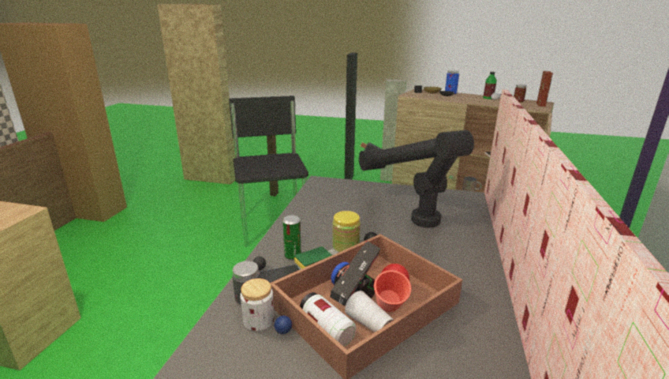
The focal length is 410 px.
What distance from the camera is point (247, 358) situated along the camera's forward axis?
906mm

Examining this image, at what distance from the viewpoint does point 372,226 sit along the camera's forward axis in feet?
4.816

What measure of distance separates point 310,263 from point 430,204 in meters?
0.504

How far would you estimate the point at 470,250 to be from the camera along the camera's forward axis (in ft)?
4.344

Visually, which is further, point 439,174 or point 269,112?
point 269,112

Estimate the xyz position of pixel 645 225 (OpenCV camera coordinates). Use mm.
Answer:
(1346, 155, 1754)

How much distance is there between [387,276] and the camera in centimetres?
98.1

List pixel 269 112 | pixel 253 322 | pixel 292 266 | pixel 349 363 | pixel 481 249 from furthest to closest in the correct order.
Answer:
pixel 269 112
pixel 481 249
pixel 292 266
pixel 253 322
pixel 349 363

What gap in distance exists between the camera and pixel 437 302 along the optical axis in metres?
1.005

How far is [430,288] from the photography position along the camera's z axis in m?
1.136

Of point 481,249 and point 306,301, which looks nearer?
point 306,301

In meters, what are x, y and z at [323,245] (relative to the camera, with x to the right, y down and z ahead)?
(-0.038, 0.187, 1.342)

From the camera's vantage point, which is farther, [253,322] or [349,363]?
[253,322]

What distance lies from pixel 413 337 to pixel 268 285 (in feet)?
1.212

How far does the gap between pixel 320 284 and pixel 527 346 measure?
1.756 feet

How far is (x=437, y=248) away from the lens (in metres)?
1.335

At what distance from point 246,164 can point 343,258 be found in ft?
5.132

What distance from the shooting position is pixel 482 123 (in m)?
2.604

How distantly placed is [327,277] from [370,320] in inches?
9.46

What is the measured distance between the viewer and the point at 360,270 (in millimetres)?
1036

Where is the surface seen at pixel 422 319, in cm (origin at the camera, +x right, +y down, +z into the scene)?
(21.3, 31.5, 98.4)

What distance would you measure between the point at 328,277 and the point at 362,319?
8.72 inches

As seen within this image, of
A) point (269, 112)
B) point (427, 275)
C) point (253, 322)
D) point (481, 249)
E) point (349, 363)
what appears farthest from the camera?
point (269, 112)
